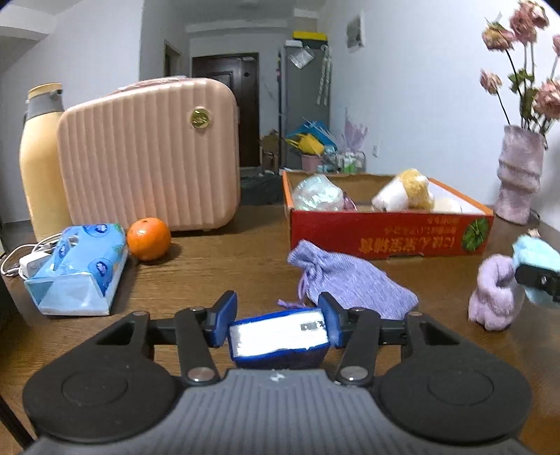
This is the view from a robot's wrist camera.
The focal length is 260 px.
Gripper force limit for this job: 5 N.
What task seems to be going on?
picking up a blue and white object
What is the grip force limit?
5 N
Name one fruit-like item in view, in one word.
orange
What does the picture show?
A black gripper with blue fingertips is at a blue and white item on a wooden table, with a red box, crumpled cloths, an orange and a vase of flowers around it.
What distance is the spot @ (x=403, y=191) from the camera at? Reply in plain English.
40.3 cm or so.
